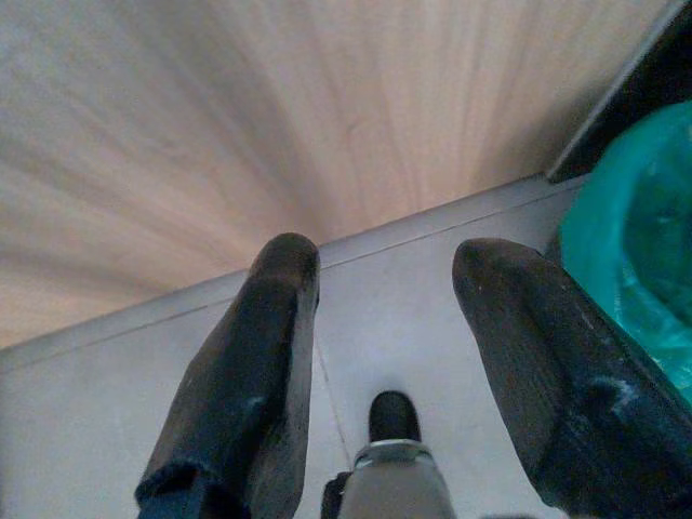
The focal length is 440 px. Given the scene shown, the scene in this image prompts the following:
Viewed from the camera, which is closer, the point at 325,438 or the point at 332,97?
the point at 332,97

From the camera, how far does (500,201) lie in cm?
61.2

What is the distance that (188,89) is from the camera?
0.826 ft

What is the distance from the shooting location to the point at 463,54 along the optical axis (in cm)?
28.7

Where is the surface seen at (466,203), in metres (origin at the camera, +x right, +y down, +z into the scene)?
(0.167, -0.068, 0.603)

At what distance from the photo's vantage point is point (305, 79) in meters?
0.273

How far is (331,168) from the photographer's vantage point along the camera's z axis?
388 millimetres

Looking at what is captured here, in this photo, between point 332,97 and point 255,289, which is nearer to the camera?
point 255,289

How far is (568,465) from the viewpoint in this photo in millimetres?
60

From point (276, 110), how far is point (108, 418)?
23.92 inches

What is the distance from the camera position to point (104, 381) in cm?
68.5

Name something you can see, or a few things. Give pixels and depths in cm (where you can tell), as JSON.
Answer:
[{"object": "green bin bag", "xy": [638, 248]}, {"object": "pale floor", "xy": [97, 399], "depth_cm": 68.0}]

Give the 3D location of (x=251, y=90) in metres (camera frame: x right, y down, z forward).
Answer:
(-0.059, -0.100, 0.268)

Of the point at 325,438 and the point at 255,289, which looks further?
the point at 325,438

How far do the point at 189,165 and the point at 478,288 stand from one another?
0.953ft

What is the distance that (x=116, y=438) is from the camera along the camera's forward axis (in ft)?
2.164

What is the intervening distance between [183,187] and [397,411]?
16.01 inches

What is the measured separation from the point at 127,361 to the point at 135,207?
420mm
